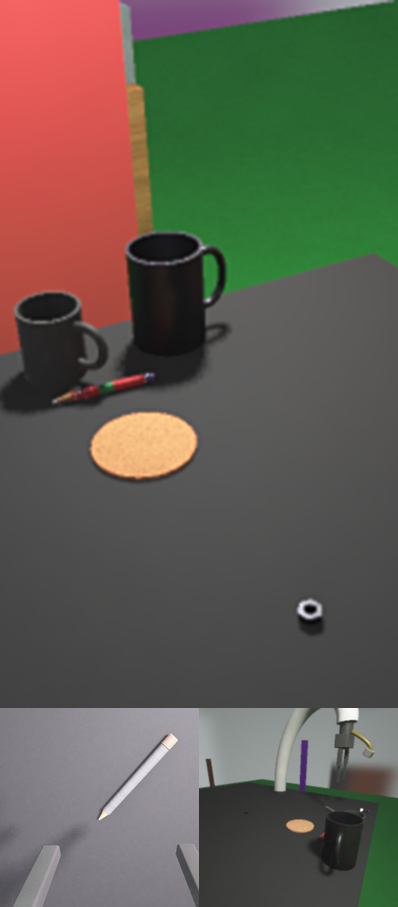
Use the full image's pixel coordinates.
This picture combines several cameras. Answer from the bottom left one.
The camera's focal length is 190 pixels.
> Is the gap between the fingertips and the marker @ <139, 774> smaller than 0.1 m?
Nope.
